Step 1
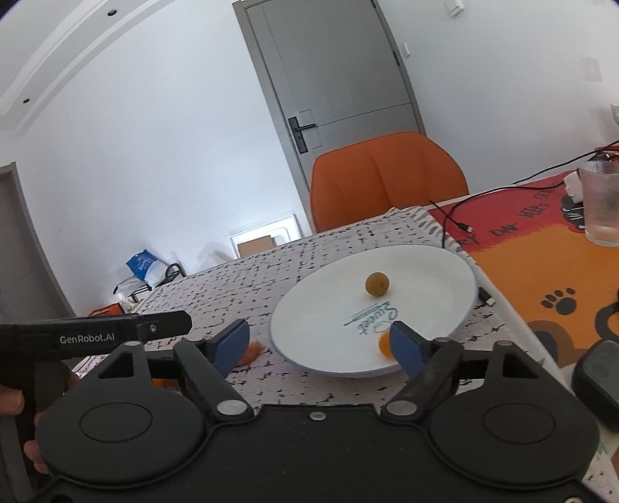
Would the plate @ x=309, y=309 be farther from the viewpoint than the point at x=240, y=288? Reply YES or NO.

NO

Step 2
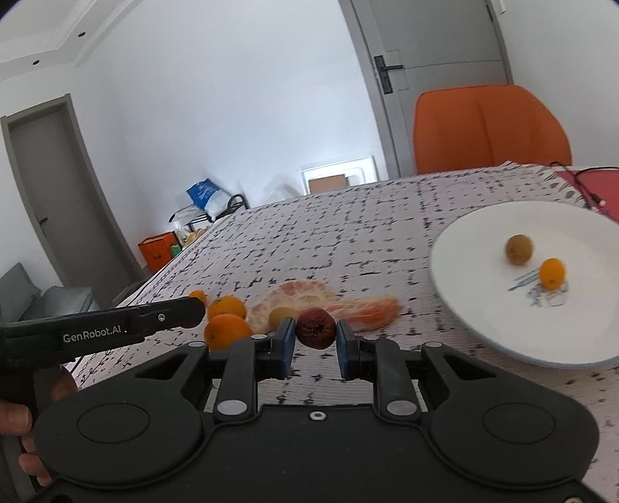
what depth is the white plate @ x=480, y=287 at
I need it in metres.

0.21 m

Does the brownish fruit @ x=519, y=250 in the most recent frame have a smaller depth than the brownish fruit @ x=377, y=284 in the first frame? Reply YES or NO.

YES

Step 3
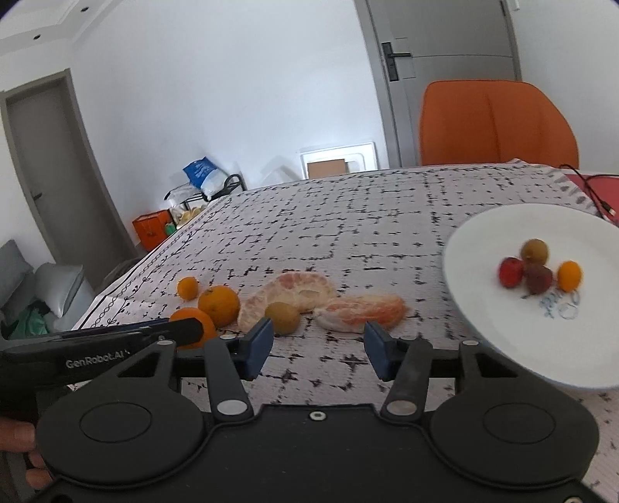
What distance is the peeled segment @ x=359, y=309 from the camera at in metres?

0.20 m

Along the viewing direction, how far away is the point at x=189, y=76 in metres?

1.58 m

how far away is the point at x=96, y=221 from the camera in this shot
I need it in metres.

2.08 m

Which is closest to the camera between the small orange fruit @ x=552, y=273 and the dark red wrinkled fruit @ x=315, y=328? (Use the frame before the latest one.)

The dark red wrinkled fruit

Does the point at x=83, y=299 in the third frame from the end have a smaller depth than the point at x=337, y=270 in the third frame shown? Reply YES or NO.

NO

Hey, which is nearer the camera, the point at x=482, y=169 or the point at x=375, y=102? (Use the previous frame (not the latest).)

The point at x=482, y=169

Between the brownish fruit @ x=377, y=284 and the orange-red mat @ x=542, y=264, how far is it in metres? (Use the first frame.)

0.21 m

